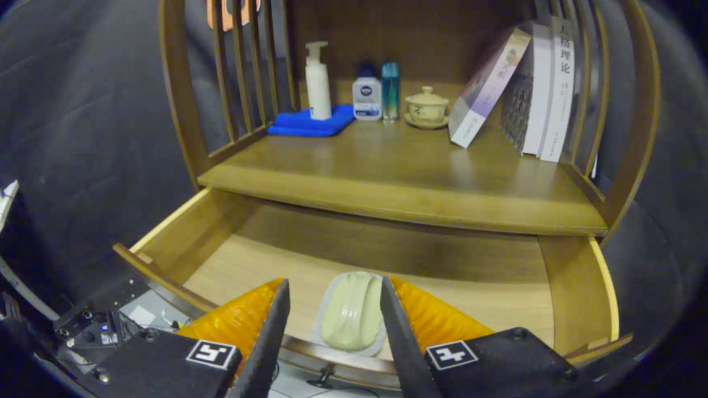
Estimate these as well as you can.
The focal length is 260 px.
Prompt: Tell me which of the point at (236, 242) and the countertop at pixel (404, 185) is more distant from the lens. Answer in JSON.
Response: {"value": "point at (236, 242)"}

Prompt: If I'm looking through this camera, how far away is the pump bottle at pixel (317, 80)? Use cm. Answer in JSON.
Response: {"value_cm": 45.2}

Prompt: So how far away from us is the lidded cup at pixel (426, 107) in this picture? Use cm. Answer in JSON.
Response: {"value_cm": 42.7}

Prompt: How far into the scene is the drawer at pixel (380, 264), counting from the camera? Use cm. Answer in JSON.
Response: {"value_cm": 34.1}

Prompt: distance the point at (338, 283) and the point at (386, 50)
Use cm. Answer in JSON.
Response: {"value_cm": 48.8}

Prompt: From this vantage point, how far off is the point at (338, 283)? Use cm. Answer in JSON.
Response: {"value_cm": 28.0}

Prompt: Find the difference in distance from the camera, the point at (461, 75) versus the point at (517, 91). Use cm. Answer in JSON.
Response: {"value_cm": 8.7}

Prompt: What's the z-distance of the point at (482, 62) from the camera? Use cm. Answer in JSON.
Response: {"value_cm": 37.6}

